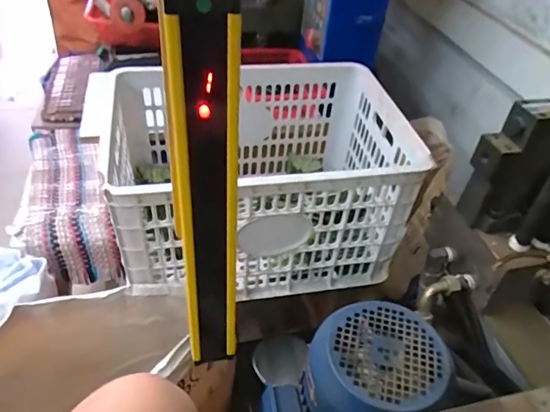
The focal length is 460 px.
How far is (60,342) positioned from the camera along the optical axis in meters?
0.757

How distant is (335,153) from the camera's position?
3.315 ft

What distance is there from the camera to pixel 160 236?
67.4 centimetres

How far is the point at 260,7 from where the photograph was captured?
1084mm

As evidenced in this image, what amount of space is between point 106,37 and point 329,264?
82.3cm

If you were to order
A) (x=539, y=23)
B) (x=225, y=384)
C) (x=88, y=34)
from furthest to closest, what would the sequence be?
(x=88, y=34) → (x=539, y=23) → (x=225, y=384)

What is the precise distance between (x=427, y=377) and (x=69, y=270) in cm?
72.8

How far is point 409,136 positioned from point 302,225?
0.736 ft

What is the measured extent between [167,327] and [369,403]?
1.279ft

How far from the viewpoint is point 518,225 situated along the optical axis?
65.6 cm

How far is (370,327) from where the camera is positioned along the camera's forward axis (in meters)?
0.626

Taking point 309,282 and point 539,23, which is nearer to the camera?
point 309,282

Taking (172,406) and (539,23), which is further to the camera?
(539,23)

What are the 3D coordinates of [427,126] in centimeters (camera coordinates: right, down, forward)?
(37.0, -19.3, 111.4)

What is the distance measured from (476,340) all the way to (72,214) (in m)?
0.920

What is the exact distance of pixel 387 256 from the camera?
822 mm

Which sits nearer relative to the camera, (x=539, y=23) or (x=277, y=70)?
(x=277, y=70)

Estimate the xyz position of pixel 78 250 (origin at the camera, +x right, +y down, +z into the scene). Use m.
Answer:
(-0.392, 0.089, 0.914)

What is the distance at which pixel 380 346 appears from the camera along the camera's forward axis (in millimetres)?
606

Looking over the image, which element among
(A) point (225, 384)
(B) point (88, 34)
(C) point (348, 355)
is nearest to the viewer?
(C) point (348, 355)

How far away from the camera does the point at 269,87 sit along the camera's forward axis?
2.947 feet

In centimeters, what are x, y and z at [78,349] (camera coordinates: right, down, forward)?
(-33.3, 24.3, 77.6)

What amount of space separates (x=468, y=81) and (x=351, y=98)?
527 mm
